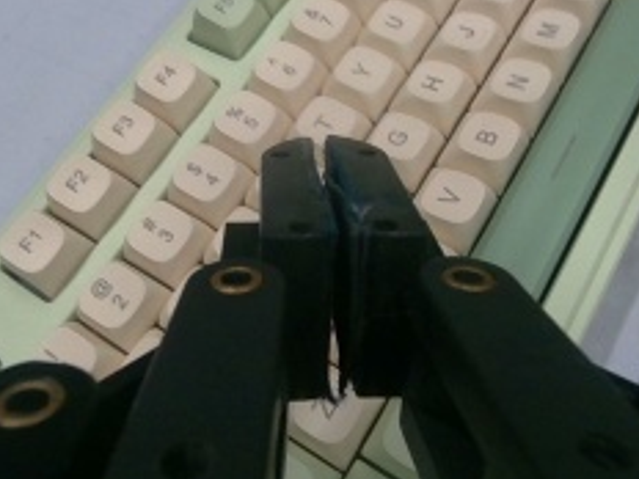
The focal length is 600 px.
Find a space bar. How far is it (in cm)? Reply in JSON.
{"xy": [532, 227], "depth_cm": 13.6}
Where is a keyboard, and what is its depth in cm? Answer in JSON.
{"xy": [483, 34], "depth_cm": 16.0}
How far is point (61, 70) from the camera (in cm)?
23.0
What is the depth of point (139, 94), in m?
0.16
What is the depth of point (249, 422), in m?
0.06
